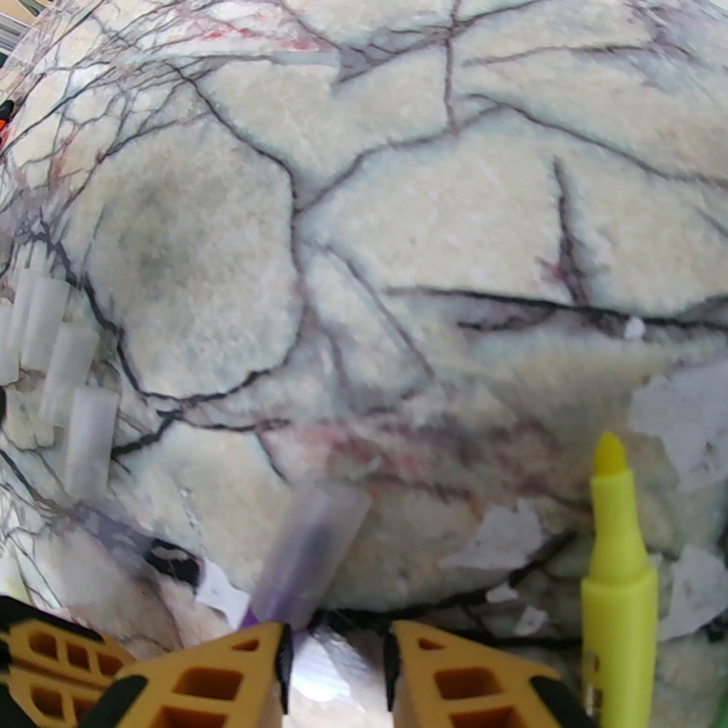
Which way would you flick the purple pen at (327, 512), left or right from the camera's view, to widen its gap to the yellow pen at (621, 582)?
left
Suppose scene points in front of the lens get negative z values. Which object's z is the minimum of the two, the yellow pen at (621, 582) or the purple pen at (327, 512)?
the purple pen
If a portrait-mode effect kept the foreground crisp and blurred the background, which of the yellow pen at (621, 582) or the purple pen at (327, 512) would end up blurrier?
the purple pen
From the camera's view, does putting your hand on the left side of the purple pen at (327, 512) and pushing move the purple pen at (327, 512) toward the yellow pen at (621, 582)?
yes
